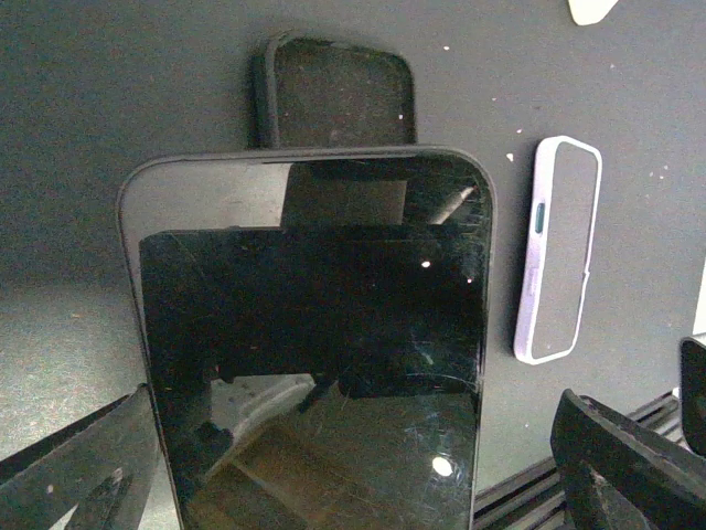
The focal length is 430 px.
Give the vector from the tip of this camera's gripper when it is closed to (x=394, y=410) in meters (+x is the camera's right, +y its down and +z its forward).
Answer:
(0.008, -0.002, 0.000)

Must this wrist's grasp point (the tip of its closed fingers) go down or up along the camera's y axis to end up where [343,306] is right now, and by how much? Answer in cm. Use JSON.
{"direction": "up", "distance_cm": 2.5}

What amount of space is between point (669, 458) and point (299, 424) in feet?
0.218

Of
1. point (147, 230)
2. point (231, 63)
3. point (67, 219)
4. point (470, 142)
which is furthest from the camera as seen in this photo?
point (470, 142)

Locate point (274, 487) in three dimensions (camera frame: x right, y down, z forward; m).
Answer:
(-0.018, 0.050, 0.098)

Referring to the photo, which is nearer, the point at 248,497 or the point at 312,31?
the point at 248,497

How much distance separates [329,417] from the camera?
9.5 cm

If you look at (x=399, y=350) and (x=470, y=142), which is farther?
(x=470, y=142)

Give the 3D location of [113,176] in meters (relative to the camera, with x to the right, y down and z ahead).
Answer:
(-0.074, -0.028, 0.132)

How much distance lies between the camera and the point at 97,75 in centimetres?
12.6

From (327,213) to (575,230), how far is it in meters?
0.273

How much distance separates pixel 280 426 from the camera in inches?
3.72

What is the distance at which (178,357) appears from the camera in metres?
0.088

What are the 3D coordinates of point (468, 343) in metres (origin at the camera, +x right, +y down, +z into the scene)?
(0.024, 0.016, 0.093)

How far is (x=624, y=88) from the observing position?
1.151ft

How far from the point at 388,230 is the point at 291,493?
64mm

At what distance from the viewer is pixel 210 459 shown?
9.5cm

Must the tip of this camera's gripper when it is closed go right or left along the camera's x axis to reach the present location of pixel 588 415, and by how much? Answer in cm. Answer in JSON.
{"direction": "right", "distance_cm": 4.4}

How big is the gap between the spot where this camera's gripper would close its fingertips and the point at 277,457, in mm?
20

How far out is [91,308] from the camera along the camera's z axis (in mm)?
134

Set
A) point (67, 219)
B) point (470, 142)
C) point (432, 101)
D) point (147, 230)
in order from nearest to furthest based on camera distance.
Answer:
1. point (147, 230)
2. point (67, 219)
3. point (432, 101)
4. point (470, 142)

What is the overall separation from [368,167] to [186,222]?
36mm

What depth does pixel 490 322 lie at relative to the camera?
0.274 m

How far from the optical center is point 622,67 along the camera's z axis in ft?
1.129

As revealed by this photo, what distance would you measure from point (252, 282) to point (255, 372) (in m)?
0.020

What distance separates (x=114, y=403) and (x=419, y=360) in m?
0.062
